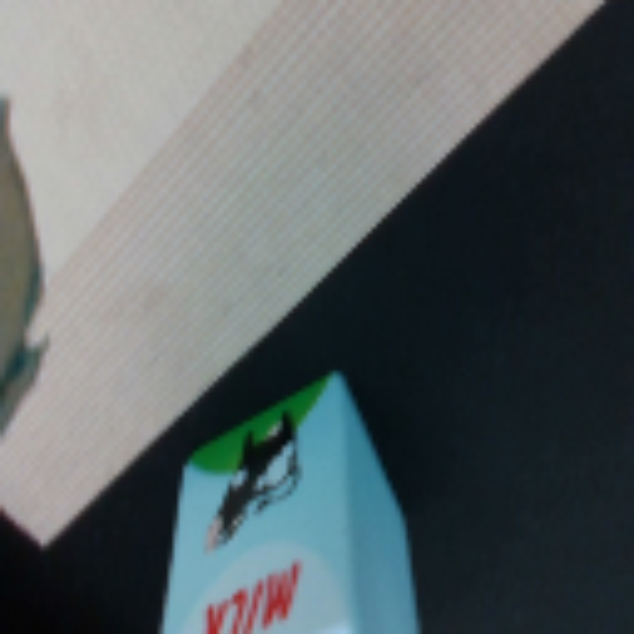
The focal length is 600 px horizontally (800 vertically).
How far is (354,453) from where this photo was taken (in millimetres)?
154

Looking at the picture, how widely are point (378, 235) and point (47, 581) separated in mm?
133

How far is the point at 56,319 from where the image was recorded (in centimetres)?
15.0

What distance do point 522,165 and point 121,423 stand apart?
0.11 metres

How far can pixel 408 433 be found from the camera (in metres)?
0.17

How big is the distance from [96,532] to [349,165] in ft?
0.37

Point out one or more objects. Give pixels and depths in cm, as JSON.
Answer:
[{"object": "black table", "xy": [522, 299], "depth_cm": 15.6}, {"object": "milk", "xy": [279, 527], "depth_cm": 14.5}]

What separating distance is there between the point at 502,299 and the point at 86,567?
0.452 ft

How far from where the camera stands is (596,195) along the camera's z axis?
0.14 m

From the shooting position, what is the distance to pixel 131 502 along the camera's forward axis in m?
0.18

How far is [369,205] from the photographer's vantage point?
0.14 metres

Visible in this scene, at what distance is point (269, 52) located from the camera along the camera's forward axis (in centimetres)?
12.5

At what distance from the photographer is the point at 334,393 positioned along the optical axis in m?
0.16

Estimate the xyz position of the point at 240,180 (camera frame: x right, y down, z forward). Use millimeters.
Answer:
(-17, -24, 137)

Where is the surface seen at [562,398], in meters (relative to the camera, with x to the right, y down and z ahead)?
(0.069, 0.016, 0.170)

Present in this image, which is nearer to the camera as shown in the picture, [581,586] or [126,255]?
[126,255]
